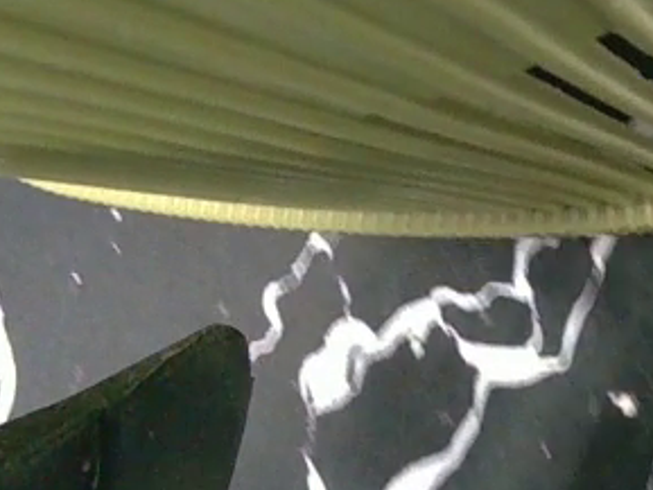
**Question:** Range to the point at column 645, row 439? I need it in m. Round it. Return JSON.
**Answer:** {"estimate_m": 0.16}

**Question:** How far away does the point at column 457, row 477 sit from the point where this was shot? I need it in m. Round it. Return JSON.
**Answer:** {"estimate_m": 0.18}

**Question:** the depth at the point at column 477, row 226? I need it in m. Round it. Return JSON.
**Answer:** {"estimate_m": 0.17}

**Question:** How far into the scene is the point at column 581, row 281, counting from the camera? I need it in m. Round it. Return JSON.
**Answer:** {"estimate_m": 0.17}

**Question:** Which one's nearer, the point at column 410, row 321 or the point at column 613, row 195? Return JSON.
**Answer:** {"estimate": "point at column 613, row 195"}

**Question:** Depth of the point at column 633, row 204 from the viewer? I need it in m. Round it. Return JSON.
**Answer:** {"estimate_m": 0.15}

